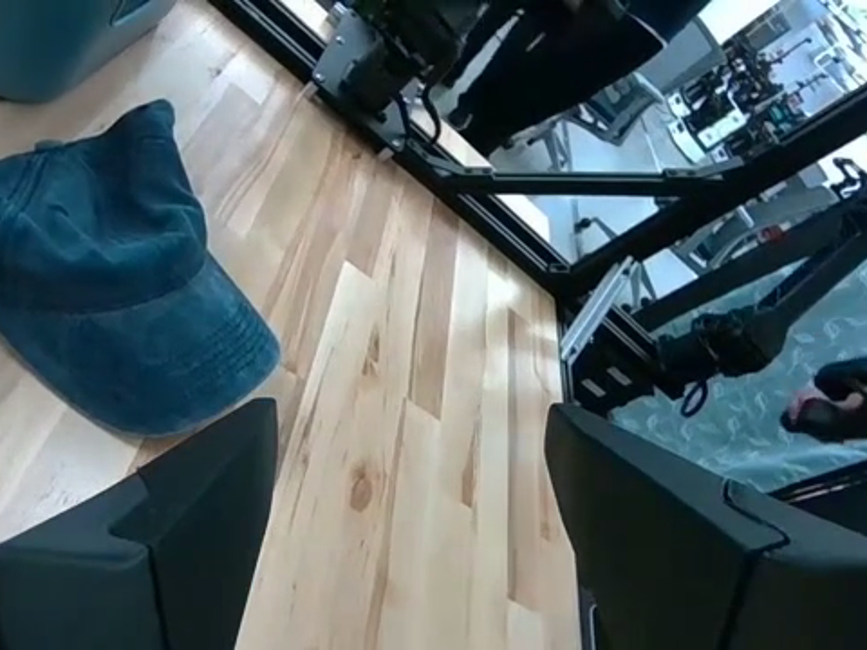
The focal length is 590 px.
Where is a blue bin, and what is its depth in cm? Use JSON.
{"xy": [24, 47], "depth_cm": 34.1}
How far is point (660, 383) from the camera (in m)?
0.891
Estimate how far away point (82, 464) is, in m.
0.305
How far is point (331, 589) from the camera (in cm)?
36.6
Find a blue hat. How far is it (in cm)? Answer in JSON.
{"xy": [60, 232], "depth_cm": 30.1}
